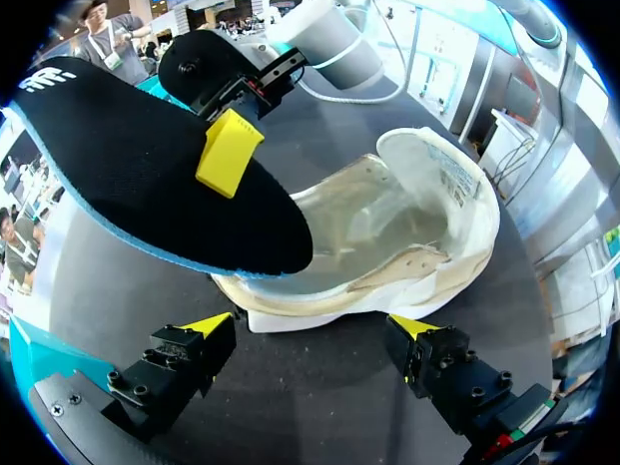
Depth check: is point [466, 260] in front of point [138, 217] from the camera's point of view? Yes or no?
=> no
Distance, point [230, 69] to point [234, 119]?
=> The distance of point [230, 69] from point [234, 119] is about 8.4cm.
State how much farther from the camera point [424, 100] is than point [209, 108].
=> Relative to the camera, point [424, 100] is deeper than point [209, 108] by 198.9cm.
